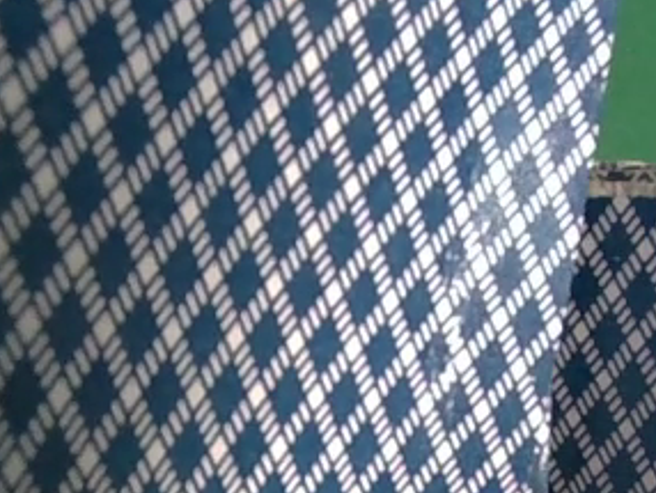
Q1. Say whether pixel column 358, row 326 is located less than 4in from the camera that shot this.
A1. yes

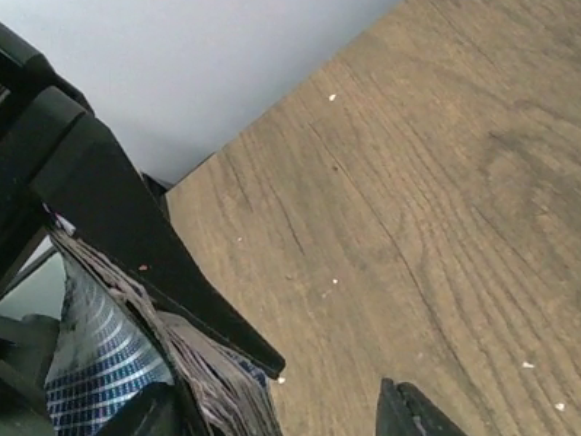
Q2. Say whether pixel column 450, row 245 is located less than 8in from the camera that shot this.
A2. no

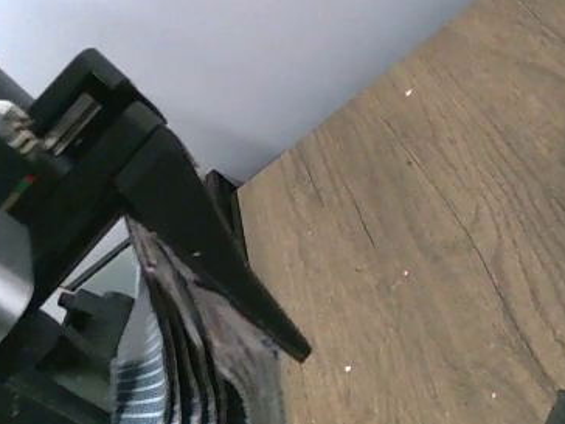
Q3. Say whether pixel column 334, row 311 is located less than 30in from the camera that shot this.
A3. yes

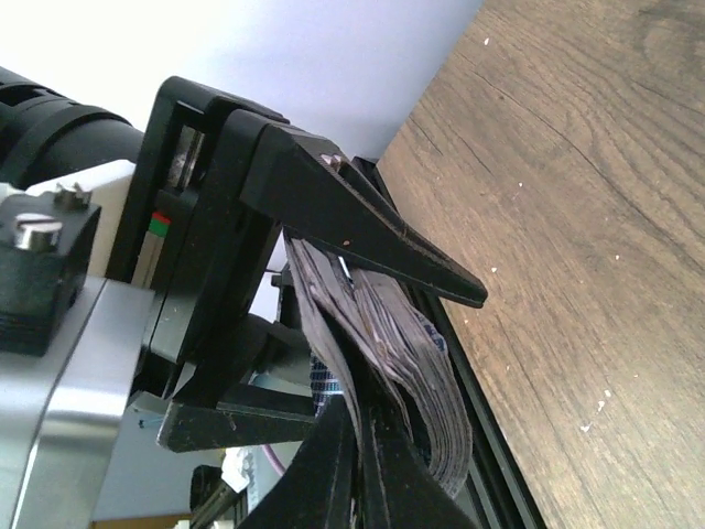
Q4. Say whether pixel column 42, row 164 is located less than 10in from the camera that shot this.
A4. yes

